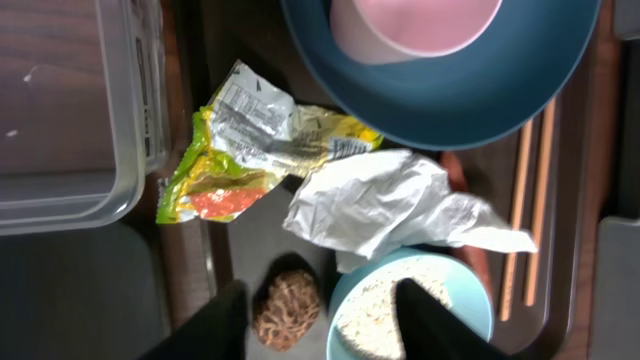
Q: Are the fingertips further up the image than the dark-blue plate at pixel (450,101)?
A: No.
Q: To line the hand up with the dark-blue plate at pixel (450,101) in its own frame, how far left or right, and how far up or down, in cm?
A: Move the gripper 9.2 cm right and 2.1 cm up.
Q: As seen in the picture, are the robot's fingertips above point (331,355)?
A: Yes.
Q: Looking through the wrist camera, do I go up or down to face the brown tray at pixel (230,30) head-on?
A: The gripper should go up.
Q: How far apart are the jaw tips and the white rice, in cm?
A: It's 17.3 cm.
